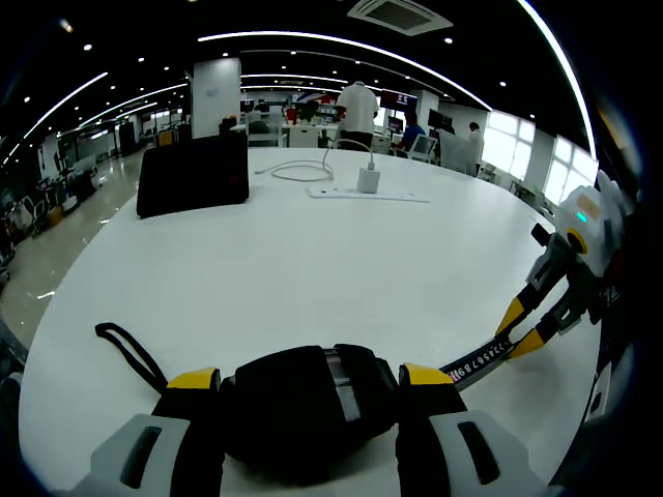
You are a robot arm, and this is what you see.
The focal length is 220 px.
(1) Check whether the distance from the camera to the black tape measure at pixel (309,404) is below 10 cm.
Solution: yep
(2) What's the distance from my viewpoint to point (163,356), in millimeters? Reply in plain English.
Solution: Point (163,356) is at a depth of 138 mm.
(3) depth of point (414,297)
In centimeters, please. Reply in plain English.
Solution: Along the camera's viewing axis, point (414,297) is 22 cm out.
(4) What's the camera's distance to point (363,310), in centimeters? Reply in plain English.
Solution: Seen from the camera, point (363,310) lies at a depth of 20 cm.
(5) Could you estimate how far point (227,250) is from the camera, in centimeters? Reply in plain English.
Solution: Looking through the camera, point (227,250) is about 26 cm away.
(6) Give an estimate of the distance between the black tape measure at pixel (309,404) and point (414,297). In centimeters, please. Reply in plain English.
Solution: The 3D distance between the black tape measure at pixel (309,404) and point (414,297) comes to 19 cm.
